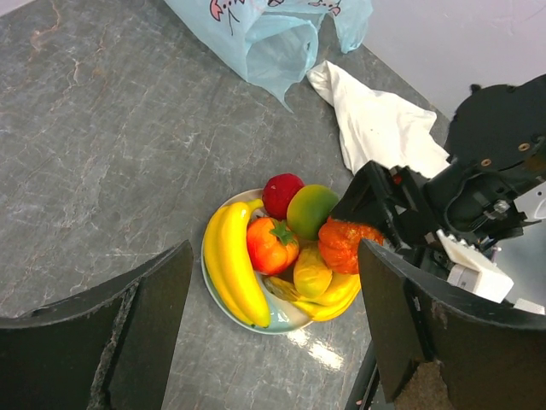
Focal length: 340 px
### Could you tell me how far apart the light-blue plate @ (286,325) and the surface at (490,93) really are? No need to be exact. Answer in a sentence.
The straight-line distance between the light-blue plate @ (286,325) and the surface at (490,93) is 358 millimetres.

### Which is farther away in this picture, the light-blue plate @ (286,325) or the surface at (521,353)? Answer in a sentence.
In terms of distance to the camera, between the light-blue plate @ (286,325) and the surface at (521,353) the larger belongs to the light-blue plate @ (286,325).

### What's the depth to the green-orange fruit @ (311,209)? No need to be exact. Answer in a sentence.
The z-distance from the camera to the green-orange fruit @ (311,209) is 417 millimetres.

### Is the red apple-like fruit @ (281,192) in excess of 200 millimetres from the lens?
yes

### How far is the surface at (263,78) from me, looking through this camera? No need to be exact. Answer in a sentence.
The camera sees the surface at (263,78) at a depth of 588 millimetres.

